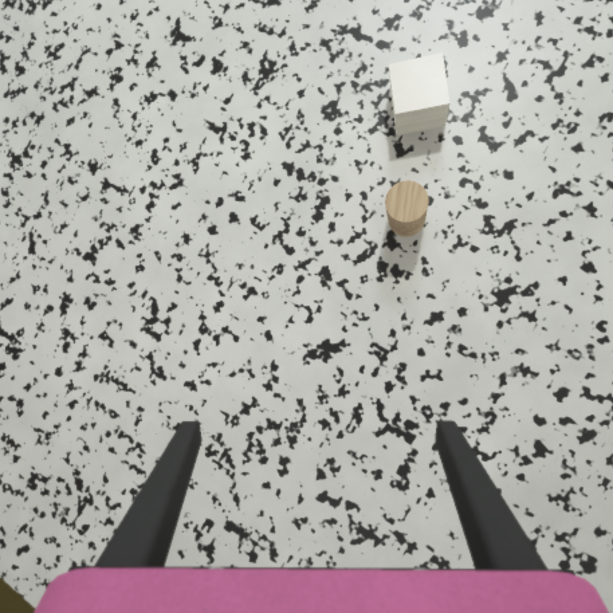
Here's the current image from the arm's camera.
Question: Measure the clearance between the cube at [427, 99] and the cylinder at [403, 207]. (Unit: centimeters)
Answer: 5

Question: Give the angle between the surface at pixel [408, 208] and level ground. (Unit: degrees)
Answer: 0

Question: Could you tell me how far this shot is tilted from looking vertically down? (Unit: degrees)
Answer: 12

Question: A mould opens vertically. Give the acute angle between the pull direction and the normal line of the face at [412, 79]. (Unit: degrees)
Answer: 0

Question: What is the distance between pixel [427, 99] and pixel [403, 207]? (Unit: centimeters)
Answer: 7

